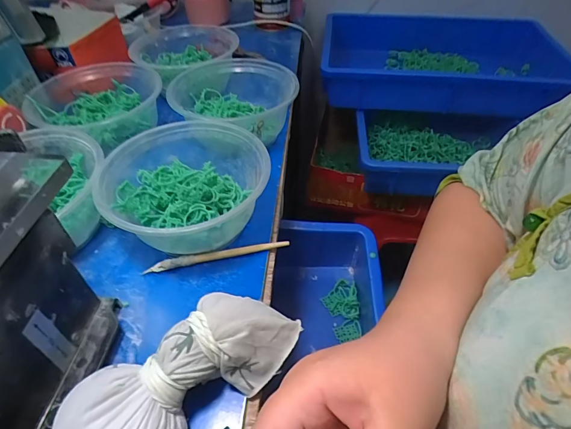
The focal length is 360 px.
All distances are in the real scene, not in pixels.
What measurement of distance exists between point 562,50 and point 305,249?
735 millimetres

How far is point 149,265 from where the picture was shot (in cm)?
30.0

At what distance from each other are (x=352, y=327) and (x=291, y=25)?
1.680 feet

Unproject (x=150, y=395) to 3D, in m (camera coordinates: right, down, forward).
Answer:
(-0.072, 0.097, 0.195)

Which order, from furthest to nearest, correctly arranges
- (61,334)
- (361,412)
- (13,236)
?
(61,334) → (361,412) → (13,236)

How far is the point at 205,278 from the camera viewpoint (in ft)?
0.957

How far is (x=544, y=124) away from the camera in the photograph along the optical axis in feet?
0.810

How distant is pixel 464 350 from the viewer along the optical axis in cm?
19.6

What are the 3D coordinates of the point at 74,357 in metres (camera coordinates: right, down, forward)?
(-0.135, 0.092, 0.234)

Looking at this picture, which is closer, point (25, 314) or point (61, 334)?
point (25, 314)

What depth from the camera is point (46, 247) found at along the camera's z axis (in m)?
0.199

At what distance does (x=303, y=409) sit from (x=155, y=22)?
650 millimetres

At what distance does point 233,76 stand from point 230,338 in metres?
0.329

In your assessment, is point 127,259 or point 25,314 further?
point 127,259

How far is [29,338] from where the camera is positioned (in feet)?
0.648

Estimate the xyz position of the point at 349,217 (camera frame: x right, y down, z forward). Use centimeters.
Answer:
(13.1, 0.7, 74.5)

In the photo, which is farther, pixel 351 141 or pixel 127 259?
pixel 351 141

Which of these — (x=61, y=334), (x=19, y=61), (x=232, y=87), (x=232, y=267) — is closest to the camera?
(x=61, y=334)

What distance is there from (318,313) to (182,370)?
23.9 centimetres

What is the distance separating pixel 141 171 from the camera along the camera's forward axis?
32.2cm

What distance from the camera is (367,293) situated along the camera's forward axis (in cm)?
42.2

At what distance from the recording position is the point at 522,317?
17.5 cm

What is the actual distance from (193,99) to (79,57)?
156 millimetres
